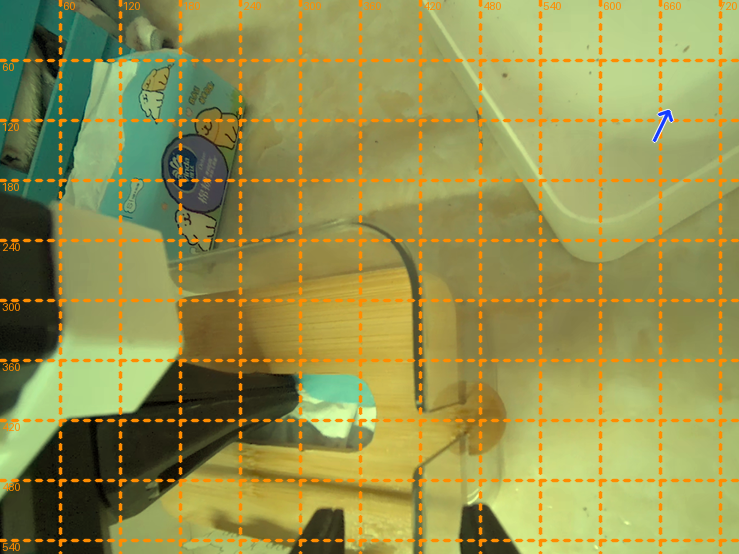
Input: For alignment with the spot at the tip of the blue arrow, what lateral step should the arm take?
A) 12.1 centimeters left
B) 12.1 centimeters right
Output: B
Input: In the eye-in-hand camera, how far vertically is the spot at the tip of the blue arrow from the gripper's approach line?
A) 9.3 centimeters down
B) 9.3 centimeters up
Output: B
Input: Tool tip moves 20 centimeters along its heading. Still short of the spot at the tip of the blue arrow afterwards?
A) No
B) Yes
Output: A
